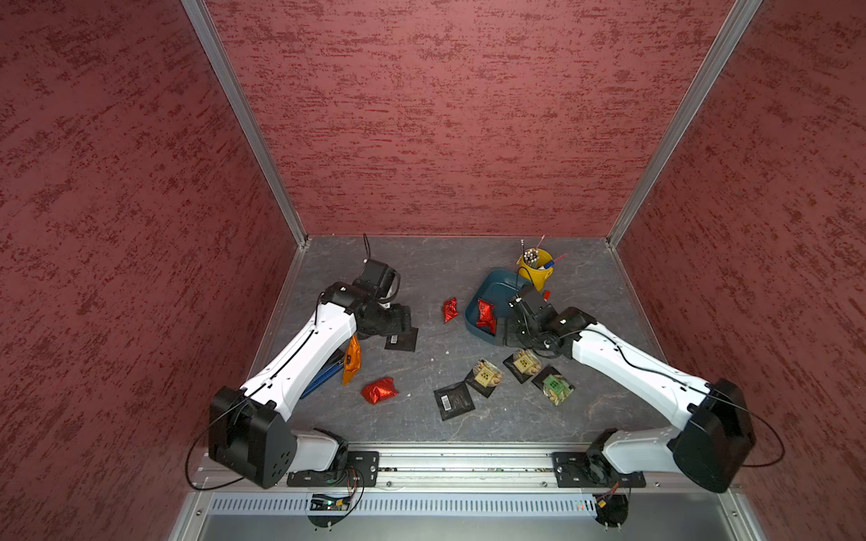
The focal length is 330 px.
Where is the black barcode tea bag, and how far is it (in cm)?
(455, 399), 85.8 cm
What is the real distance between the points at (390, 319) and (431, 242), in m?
0.55
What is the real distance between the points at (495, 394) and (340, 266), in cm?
66.8
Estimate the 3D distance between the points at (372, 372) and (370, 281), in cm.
38.5
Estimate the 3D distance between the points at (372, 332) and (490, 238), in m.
0.70
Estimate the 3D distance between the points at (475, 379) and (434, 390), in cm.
11.5
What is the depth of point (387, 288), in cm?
67.7
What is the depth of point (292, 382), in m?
0.44
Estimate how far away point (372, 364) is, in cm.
91.8
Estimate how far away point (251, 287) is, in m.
0.96
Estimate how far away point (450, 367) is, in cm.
91.6
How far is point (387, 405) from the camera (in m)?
0.85
